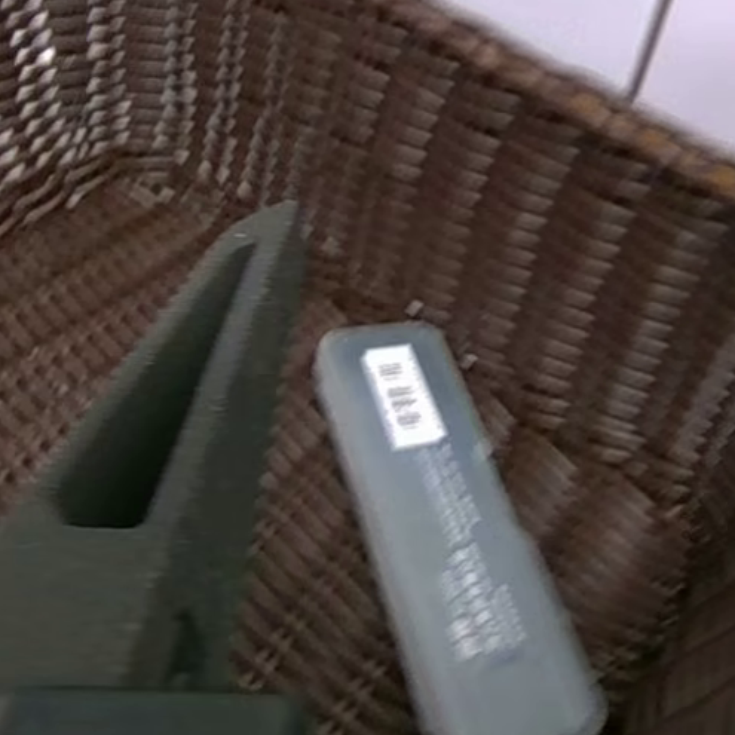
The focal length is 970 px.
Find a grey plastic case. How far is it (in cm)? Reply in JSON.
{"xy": [507, 695], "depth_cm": 22.8}
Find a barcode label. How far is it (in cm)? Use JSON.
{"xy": [401, 388], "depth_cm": 29.1}
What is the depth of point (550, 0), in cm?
28.2
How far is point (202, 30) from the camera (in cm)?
33.7
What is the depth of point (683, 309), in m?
0.268
